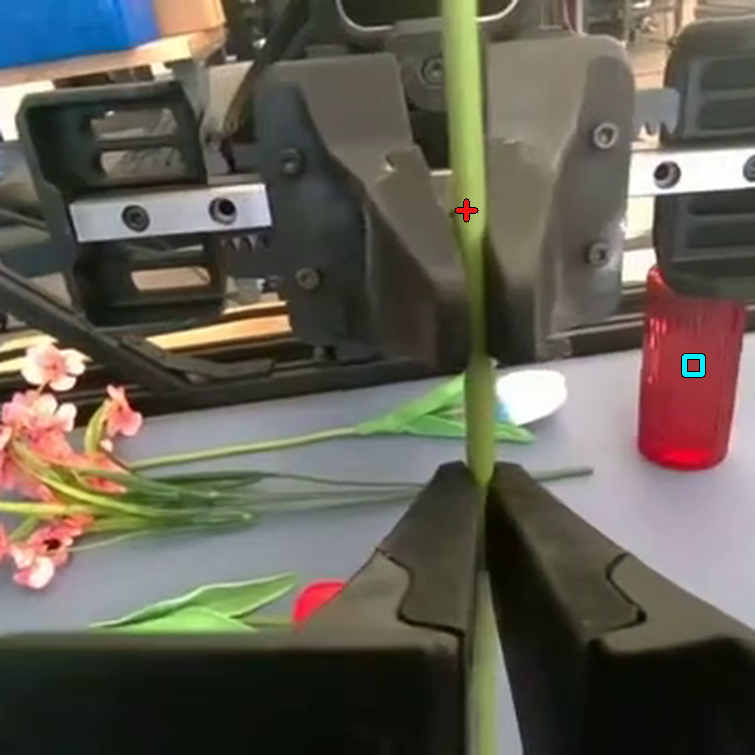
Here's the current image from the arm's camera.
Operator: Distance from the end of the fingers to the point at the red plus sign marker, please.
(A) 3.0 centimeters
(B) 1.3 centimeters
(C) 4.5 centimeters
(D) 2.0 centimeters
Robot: (C)
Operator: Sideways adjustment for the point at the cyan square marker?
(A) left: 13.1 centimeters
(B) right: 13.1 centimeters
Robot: (B)
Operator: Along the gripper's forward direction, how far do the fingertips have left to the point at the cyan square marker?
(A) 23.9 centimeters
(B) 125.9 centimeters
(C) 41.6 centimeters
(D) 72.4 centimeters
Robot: (A)
